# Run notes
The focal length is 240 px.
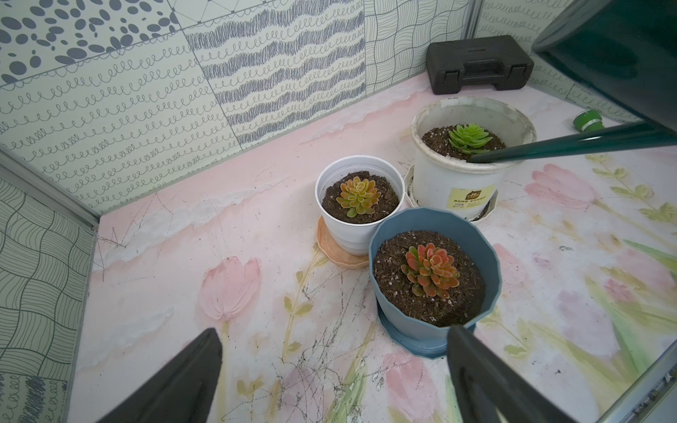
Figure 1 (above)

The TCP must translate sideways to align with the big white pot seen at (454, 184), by 177 mm to the right.
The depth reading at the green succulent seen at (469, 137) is 370 mm.
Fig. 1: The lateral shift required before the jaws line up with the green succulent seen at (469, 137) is 211 mm to the right.
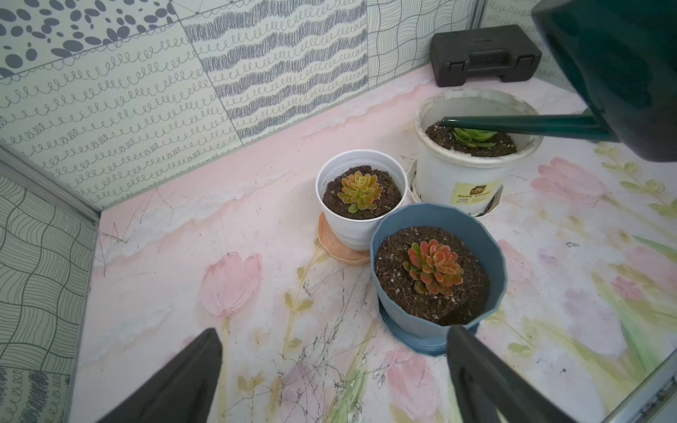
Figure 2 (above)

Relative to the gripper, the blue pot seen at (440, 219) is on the right.
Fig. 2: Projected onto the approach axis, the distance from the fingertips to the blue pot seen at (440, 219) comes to 200 mm.
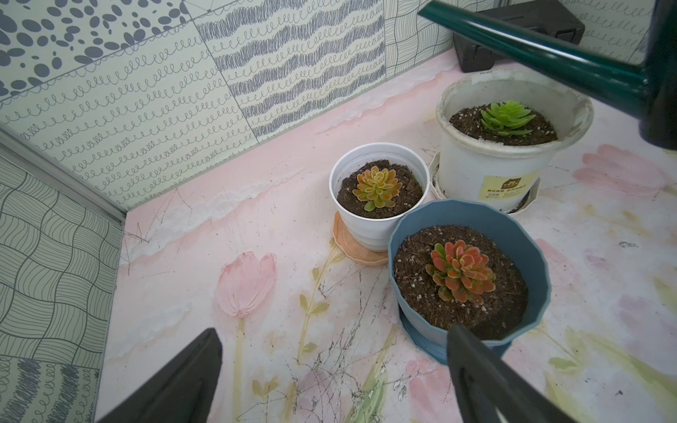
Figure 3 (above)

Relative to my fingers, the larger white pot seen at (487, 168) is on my right.
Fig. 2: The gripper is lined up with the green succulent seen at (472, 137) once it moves 209 mm to the right and 12 mm up.
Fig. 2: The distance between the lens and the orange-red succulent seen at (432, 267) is 262 mm.
